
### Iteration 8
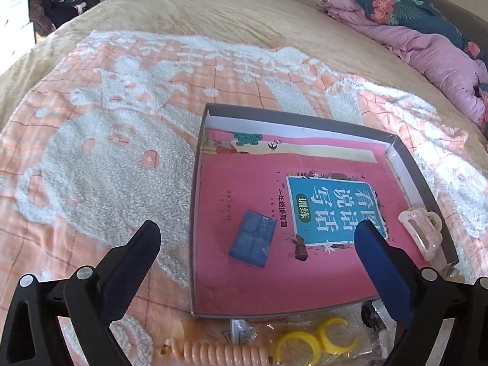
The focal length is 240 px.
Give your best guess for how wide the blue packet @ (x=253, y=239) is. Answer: 0.029 m.

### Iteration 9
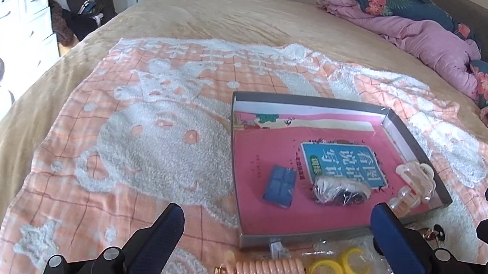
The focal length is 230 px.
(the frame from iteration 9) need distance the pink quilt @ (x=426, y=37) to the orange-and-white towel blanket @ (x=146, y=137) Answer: 1.322 m.
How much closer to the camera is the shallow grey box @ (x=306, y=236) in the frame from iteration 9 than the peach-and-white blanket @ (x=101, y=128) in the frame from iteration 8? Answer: 0.060 m.
